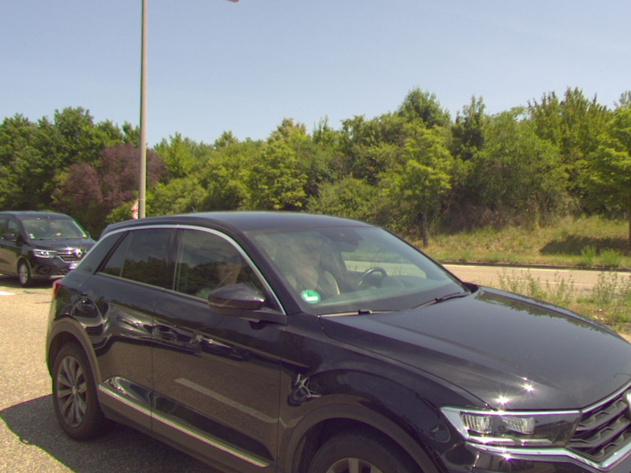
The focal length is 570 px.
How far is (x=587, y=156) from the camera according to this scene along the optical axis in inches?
1167

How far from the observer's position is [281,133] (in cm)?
5459

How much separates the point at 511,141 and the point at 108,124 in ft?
122

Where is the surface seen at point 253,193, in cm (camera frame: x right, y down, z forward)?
(-373, -254, 3429)

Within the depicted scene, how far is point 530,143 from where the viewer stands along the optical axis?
2772 centimetres

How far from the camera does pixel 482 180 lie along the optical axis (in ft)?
94.1

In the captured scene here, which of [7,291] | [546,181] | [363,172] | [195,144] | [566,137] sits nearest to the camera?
[7,291]

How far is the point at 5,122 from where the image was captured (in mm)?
63297

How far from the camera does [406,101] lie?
4020 cm

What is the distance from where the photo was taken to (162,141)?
2305 inches

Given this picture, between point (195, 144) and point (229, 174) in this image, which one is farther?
point (195, 144)

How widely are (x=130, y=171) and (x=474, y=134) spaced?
2962 centimetres

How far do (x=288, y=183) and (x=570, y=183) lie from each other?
16.1 metres

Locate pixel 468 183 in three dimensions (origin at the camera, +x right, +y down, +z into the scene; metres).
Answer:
(8.13, -2.76, 29.56)

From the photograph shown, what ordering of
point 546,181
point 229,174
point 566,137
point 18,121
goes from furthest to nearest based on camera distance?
1. point 18,121
2. point 229,174
3. point 566,137
4. point 546,181

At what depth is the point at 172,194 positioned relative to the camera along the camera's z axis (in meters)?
44.7

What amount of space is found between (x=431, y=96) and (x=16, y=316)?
34.6 metres

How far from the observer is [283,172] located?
3337cm

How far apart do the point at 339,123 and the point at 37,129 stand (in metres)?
36.3

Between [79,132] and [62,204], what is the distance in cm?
712

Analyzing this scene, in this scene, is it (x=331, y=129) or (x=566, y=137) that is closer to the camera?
(x=566, y=137)

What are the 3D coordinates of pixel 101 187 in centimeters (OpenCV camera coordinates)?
(-1808, -409, 4890)
